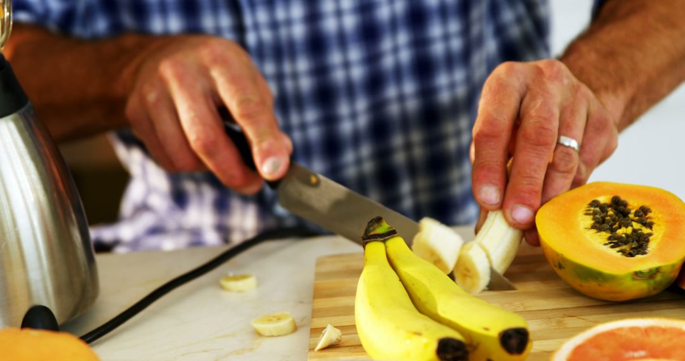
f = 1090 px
Find the distance between the banana at (498,240) and the camera. A rough figure will do.
The camera is 29 in from the banana at (498,240).

What is the Euclidean distance between the banana at (498,240) and the black electrical cord at (194,275)? A rough figure will do.
Approximately 9 in.

2.2 in: is the banana at (498,240) wider than that? Yes or no?
No

In this picture, how far from the camera is the kitchen knife? A rough figure will do.
30 in from the camera.

